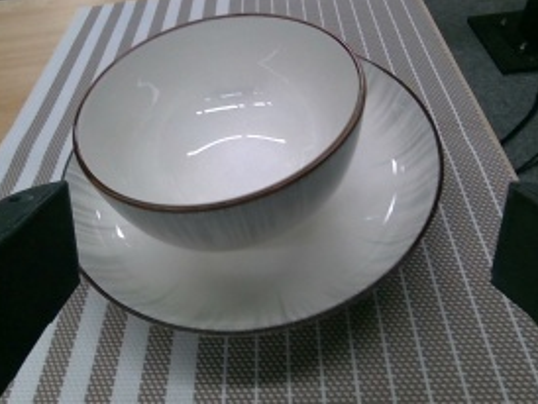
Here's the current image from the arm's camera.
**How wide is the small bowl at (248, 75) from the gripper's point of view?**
approximately 11.2 centimeters

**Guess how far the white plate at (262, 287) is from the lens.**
approximately 18.7 centimeters

